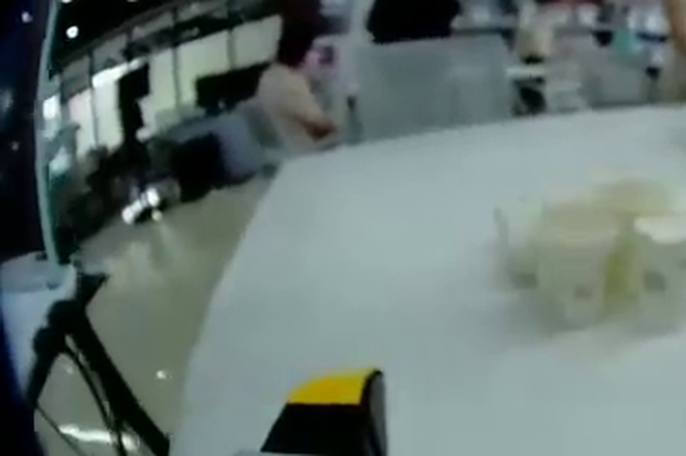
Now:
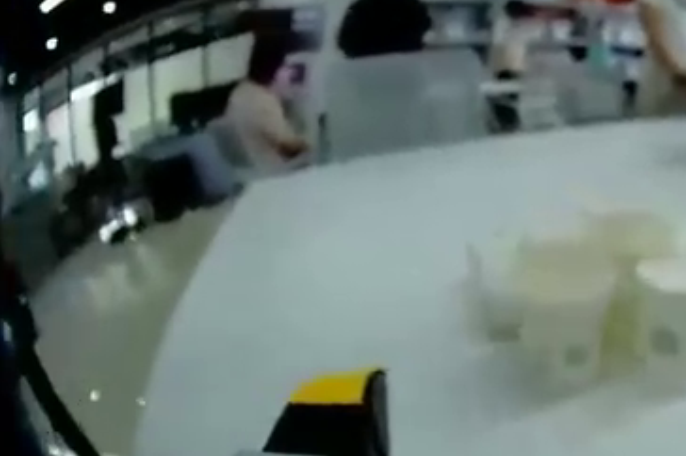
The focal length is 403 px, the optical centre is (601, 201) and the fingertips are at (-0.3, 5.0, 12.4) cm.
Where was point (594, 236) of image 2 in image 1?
[608, 206]
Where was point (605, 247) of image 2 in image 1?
[615, 213]
